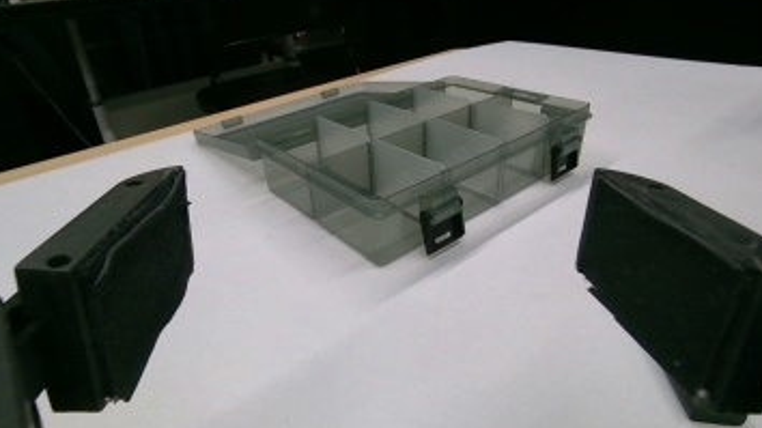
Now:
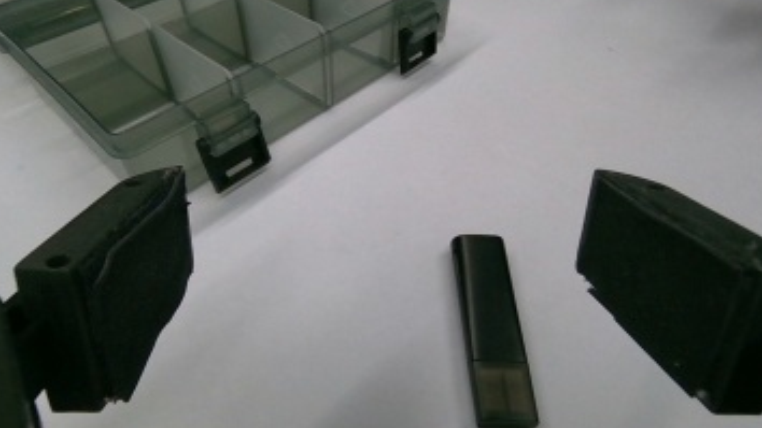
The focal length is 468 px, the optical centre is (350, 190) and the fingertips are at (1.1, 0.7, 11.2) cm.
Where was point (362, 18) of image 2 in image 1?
[527, 136]
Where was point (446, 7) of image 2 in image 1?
[583, 133]
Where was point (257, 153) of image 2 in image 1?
[453, 229]
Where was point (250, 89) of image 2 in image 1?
[457, 179]
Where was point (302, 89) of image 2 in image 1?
[473, 189]
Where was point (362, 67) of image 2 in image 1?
[517, 177]
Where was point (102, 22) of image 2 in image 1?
[317, 142]
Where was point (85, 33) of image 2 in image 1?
[303, 149]
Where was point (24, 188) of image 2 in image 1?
[276, 248]
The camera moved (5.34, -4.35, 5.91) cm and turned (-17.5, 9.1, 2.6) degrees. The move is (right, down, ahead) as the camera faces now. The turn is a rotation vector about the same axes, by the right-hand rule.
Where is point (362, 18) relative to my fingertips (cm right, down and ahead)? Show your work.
In image 1: (527, 136)
Lens distortion: small
Corrected for the turn = (527, 136) rotated by (17.5, -9.1, -2.6) degrees = (451, -20)
Parallax in x = 451 - 362 = 89 px
Pixels from centre = 451 - 350 = 101 px
Depth = (focal length * move right - pixels from centre * move ahead) / parallax = (468 * 5.34 - 101 * 5.91) / 89 = (2499.12 - 596.91) / 89 = 1902.21 / 89 = 21.4 cm
Right of the camera = (x - centre x) * depth / focal length = (362 - 350) * 21.4 / 468 = 0.5 cm
Down from the camera = (y - centre y) * depth / focal length = (18 - 190) * 21.4 / 468 = -7.9 cm
From the fingertips = (right, down, depth) - fingertips = (0.5, -7.9, 21.4) - (1.1, 0.7, 11.2) = (-0.6, -8.6, 10.2) cm
Between the fingers? no
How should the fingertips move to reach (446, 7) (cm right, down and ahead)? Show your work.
In image 1: (583, 133)
Lens distortion: small
Corrected for the turn = (583, 133) rotated by (17.5, -9.1, -2.6) degrees = (506, -23)
Parallax in x = 506 - 446 = 60 px
Pixels from centre = 506 - 350 = 156 px
Depth = (focal length * move right - pixels from centre * move ahead) / parallax = (468 * 5.34 - 156 * 5.91) / 60 = (2499.12 - 921.96) / 60 = 1577.16 / 60 = 26.3 cm
Right of the camera = (x - centre x) * depth / focal length = (446 - 350) * 26.3 / 468 = 5.4 cm
Down from the camera = (y - centre y) * depth / focal length = (7 - 190) * 26.3 / 468 = -10.3 cm
From the fingertips = (right, down, depth) - fingertips = (5.4, -10.3, 26.3) - (1.1, 0.7, 11.2) = (4.3, -11.0, 15.1) cm
Between the fingers? no
